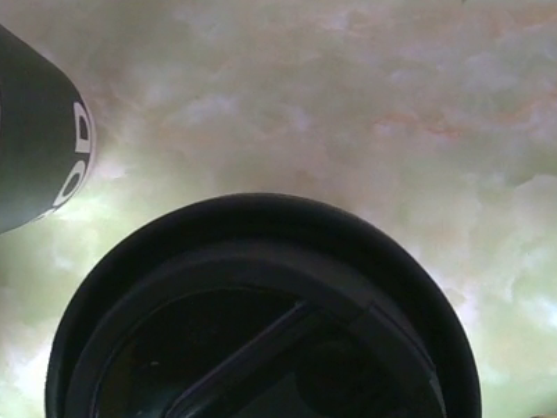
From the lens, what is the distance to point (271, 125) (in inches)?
8.43

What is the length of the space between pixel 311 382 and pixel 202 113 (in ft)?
0.472

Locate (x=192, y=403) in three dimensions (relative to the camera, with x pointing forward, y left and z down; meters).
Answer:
(0.095, 0.016, 0.035)

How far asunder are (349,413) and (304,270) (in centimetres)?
2.6

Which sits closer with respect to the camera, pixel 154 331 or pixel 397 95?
pixel 154 331

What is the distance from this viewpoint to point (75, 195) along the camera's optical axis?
218mm

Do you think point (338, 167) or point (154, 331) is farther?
point (338, 167)

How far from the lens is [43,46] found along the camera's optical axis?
215 millimetres

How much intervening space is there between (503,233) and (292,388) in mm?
148

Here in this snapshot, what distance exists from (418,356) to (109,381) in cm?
5.6

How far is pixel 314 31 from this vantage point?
0.695ft

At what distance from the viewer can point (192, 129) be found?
0.215 metres

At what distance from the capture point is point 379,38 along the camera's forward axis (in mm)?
211

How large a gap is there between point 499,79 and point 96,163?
16.0 centimetres

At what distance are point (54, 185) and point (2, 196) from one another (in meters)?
0.039

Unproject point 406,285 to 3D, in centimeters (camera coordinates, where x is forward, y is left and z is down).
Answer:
(10.0, -2.3, 1.4)

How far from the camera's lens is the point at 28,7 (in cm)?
21.5

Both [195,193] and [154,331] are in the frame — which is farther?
[195,193]

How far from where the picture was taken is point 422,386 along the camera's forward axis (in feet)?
0.297

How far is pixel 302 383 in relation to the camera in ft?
0.307

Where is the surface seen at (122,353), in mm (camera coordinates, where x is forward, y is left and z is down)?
(97, 29, 27)
